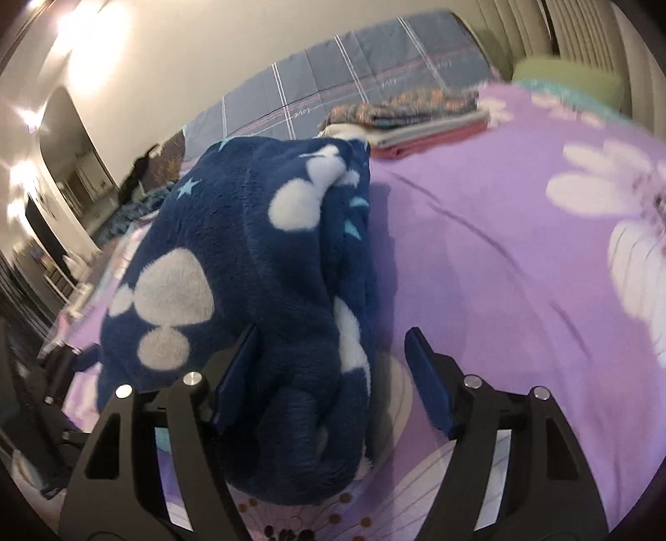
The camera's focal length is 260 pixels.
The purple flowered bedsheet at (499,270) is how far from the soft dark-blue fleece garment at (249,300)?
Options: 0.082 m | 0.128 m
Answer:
0.128 m
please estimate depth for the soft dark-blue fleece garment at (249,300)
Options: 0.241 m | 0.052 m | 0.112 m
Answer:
0.112 m
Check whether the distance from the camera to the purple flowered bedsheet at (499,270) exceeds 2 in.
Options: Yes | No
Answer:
Yes
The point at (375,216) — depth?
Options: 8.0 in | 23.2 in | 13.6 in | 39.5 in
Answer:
8.0 in
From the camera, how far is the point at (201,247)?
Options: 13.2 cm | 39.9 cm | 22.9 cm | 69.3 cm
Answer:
13.2 cm
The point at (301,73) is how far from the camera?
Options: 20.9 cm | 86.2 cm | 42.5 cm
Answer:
86.2 cm
